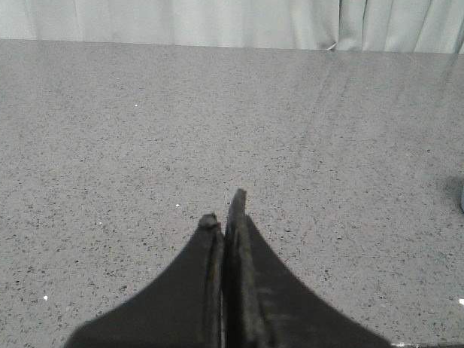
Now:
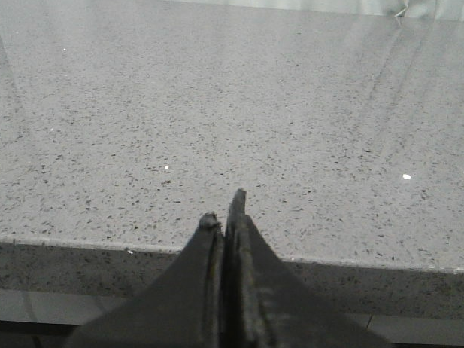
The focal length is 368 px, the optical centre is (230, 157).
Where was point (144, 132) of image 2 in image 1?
[102, 230]
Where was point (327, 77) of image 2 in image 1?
[261, 142]
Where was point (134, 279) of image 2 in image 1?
out of view
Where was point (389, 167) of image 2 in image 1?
[303, 247]
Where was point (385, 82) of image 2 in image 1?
[309, 144]
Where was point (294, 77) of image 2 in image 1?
[233, 144]
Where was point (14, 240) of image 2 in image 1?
out of view
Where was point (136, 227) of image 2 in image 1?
hidden
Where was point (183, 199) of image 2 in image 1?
hidden
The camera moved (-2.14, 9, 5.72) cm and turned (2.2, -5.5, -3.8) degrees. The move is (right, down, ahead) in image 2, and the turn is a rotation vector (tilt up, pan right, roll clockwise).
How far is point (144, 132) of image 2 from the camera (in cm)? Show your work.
In image 1: (102, 230)
Lens distortion: small
Without the rotation = (102, 230) rotated by (-2.2, 5.5, 3.8) degrees = (135, 235)
Parallax in y = 235 − 132 = 103 px
Pixels from centre = 235 − 157 = 78 px
Depth = (focal length × move down − pixels from centre × move ahead) / parallax = (368 × 9 − 78 × 5.72) / 103 = (3312 − 446.16) / 103 = 2865.84 / 103 = 27.8 cm
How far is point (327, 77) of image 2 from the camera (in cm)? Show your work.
In image 1: (261, 142)
Lens distortion: small
Without the rotation = (261, 142) rotated by (-2.2, 5.5, 3.8) degrees = (297, 159)
Parallax in y = 159 − 77 = 82 px
Pixels from centre = 159 − 157 = 2 px
Depth = (focal length × move down − pixels from centre × move ahead) / parallax = (368 × 9 − 2 × 5.72) / 82 = (3312 − 11.44) / 82 = 3300.56 / 82 = 40.3 cm
